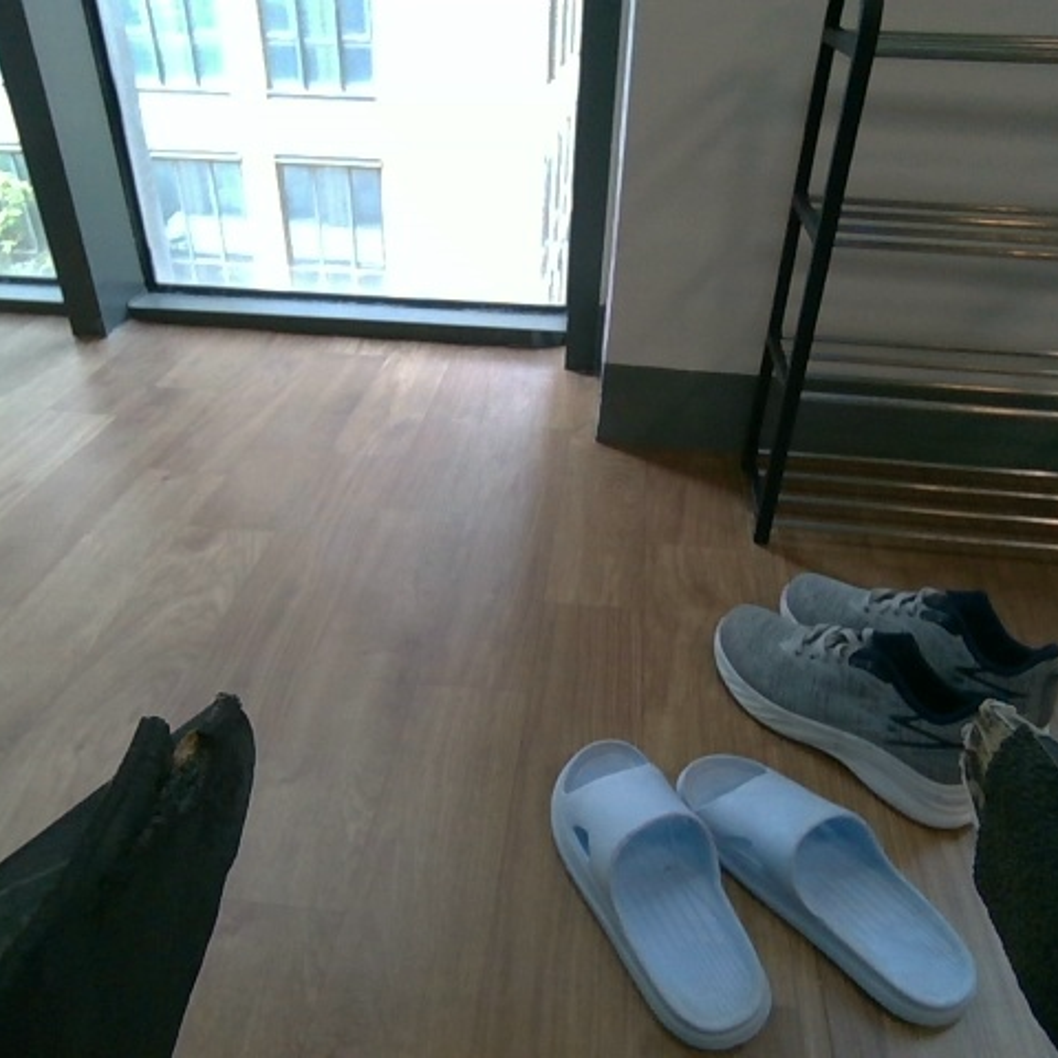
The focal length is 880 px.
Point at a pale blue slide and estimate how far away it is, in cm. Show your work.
Position in the image: (803, 854)
Endpoints: (793, 925), (871, 836)
Size in the image = sqrt((871 - 793)**2 + (925 - 836)**2) = 118 px
True size ~ 8.5 cm
Depth = focal length * true size / size in the image = 880 * 8.5 / 118 = 63.4 cm
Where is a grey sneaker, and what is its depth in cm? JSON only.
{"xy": [966, 644], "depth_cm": 68.1}
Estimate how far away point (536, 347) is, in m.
1.494
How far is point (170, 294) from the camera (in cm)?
159.9
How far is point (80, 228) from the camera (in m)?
1.428
